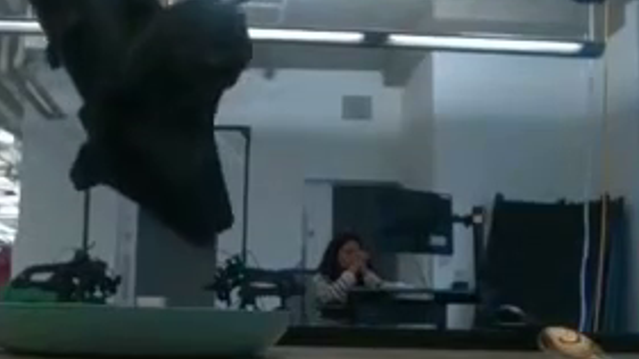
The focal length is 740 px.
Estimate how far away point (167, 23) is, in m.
0.345
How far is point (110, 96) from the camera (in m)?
0.410
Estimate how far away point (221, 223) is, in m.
0.410
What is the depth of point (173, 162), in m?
0.397
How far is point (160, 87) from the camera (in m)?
0.385
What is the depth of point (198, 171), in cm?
40.4
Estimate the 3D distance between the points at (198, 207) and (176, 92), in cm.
6.3
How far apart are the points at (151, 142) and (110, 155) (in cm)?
6.7
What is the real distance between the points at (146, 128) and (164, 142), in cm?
1.3
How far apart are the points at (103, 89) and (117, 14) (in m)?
0.046
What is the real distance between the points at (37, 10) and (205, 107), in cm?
11.5
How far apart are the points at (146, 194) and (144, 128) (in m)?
0.061
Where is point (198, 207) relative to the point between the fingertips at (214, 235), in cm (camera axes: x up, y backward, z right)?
1.5, 2.3, -0.8
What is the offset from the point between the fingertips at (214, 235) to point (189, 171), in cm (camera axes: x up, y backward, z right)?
3.5, 2.5, -1.3
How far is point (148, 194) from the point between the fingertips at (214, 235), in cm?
4.7
